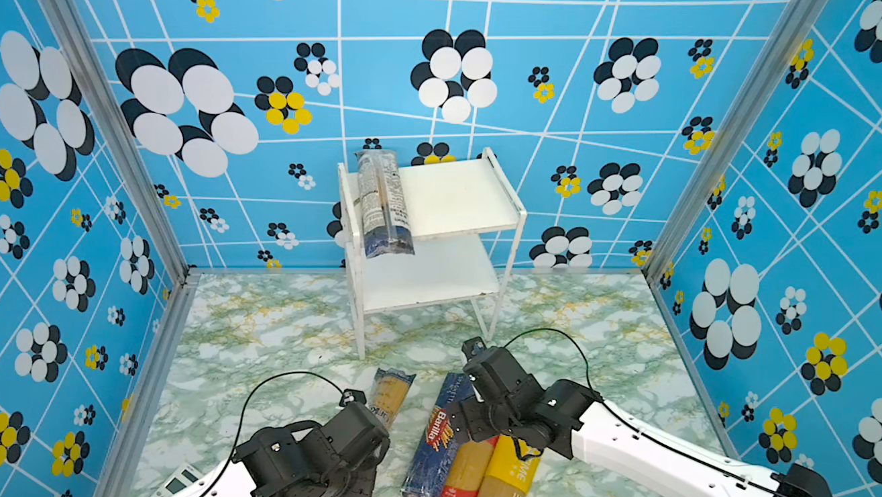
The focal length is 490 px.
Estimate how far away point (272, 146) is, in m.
1.013
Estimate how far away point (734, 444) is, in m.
0.980
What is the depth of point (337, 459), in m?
0.546
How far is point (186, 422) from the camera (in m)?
0.971
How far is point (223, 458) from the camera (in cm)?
92.7
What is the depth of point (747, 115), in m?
0.911
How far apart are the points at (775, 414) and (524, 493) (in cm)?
47.5
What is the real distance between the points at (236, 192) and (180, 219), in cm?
16.5
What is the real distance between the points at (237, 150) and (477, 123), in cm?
49.3
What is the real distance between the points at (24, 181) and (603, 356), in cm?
110.2
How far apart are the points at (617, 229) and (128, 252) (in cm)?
111.3
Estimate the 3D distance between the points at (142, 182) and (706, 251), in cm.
121.4
